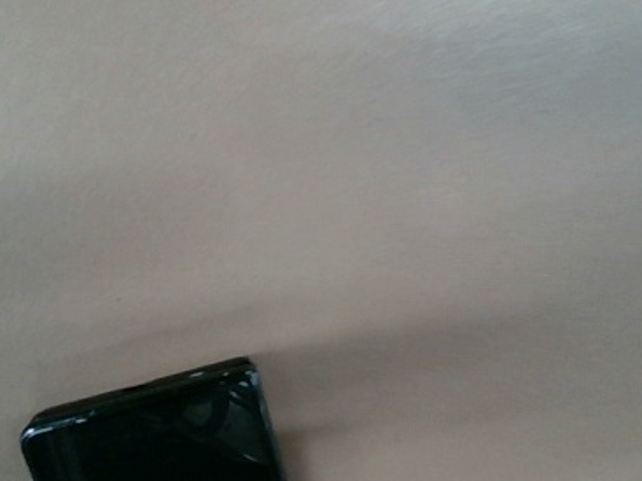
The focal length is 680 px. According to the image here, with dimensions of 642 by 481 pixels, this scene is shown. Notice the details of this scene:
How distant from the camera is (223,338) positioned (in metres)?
0.203

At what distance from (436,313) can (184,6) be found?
11.5 cm

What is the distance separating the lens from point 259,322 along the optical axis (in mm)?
204

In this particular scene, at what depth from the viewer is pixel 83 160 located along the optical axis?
186 mm

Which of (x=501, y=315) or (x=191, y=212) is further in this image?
(x=501, y=315)

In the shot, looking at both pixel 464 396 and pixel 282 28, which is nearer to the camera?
pixel 282 28

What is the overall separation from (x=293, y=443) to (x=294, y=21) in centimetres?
12.7

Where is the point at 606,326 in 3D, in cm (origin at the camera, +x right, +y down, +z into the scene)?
(9.2, 2.8, 22.1)

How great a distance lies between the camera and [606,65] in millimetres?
204

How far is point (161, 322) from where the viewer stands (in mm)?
199

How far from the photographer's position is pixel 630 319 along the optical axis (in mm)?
222

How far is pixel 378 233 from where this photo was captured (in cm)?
20.4

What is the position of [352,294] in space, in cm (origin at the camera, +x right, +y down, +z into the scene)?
(0.9, 1.7, 20.6)

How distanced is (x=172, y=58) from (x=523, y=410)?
0.155 m

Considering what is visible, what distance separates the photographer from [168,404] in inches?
7.65

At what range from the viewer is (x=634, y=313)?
0.221 m

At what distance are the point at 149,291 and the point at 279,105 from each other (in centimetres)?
6.5

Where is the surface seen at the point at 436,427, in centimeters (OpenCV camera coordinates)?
(3.7, 6.1, 21.9)

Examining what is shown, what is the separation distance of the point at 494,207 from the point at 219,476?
0.381 ft

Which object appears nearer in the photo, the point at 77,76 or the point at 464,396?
the point at 77,76

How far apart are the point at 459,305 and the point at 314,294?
46 mm
